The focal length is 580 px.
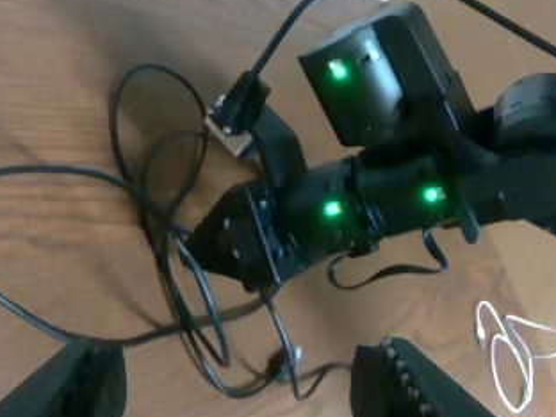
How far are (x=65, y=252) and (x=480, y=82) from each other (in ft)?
2.777

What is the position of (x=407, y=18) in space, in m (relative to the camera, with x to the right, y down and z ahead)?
(0.064, -0.095, 0.286)

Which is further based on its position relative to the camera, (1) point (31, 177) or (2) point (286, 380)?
(2) point (286, 380)

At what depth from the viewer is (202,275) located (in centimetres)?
43.7

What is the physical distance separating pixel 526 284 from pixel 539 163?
2.756ft

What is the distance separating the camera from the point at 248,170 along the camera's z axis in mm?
580

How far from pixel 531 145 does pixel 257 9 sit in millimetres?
514

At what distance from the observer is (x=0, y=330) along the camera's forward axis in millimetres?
337

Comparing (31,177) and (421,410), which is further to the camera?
(31,177)

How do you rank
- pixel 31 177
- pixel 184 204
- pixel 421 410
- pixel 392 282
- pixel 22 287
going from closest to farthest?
pixel 421 410, pixel 22 287, pixel 31 177, pixel 184 204, pixel 392 282

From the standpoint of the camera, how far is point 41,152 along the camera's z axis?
0.400m

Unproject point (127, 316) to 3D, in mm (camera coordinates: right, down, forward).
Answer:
(-107, 76, 409)

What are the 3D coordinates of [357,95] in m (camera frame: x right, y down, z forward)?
(0.040, -0.059, 0.299)

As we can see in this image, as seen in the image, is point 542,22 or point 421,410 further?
point 542,22

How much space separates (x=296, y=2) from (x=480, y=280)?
51.5 centimetres

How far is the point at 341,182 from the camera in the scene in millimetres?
338

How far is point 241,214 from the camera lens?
353mm

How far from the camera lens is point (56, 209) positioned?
0.394m

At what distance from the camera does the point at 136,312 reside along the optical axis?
0.417 metres

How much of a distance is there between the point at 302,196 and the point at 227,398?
193 millimetres

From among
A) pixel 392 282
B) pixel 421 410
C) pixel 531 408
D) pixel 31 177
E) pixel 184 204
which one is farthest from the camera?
pixel 531 408

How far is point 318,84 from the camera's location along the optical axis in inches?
11.91

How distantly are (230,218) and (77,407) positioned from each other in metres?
0.288
